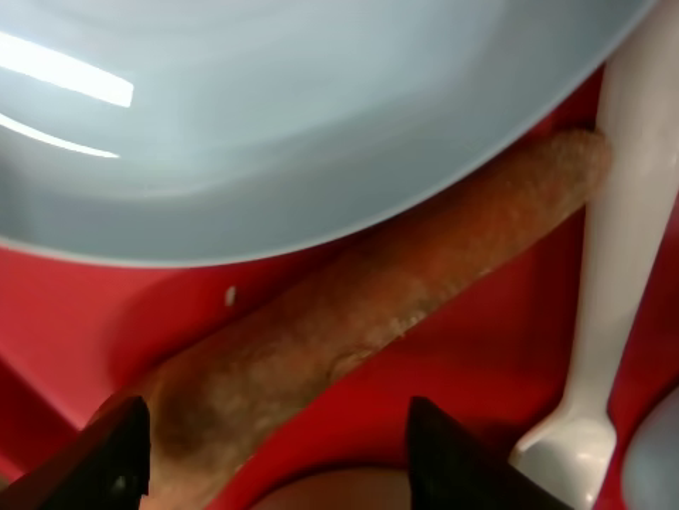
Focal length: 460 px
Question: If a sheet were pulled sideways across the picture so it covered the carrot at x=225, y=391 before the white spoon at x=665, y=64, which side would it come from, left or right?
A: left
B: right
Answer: A

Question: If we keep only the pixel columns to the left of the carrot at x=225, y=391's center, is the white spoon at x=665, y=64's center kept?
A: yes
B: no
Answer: B

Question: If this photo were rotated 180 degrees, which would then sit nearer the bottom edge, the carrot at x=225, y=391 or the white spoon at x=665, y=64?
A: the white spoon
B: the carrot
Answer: A

